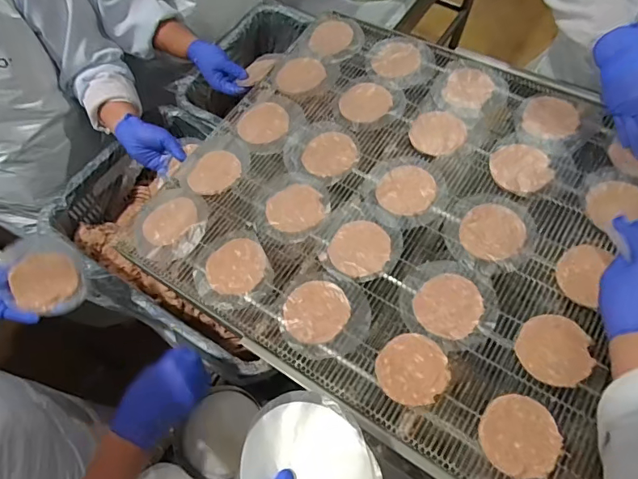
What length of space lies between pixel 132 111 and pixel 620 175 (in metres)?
0.817

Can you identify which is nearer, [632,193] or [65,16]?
[632,193]

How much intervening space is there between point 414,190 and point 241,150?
0.939ft

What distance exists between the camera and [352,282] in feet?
2.093

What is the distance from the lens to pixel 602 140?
716mm

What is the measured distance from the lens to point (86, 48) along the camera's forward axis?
0.840 meters

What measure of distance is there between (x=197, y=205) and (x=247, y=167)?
100mm

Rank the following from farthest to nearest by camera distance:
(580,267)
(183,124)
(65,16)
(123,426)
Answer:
(183,124) → (65,16) → (580,267) → (123,426)

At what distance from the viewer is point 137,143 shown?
0.833 meters

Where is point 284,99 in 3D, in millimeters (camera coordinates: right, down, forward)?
(-61, -243, 811)

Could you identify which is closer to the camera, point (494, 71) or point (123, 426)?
point (123, 426)

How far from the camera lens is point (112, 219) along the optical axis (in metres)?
0.995

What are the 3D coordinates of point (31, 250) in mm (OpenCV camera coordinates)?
(-420, 16, 671)

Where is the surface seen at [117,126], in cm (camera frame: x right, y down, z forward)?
(-36.1, -20.2, 82.8)

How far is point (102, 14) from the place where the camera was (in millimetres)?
854

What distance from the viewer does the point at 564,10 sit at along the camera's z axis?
736 mm

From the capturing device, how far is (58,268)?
2.197 ft

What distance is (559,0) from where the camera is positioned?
0.730 meters

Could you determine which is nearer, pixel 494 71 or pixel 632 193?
pixel 632 193

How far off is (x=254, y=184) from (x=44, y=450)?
0.468m

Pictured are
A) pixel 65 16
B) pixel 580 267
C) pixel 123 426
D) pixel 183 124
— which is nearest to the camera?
pixel 123 426

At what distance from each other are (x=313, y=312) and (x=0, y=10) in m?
0.686

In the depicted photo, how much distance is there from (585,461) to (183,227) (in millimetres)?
587
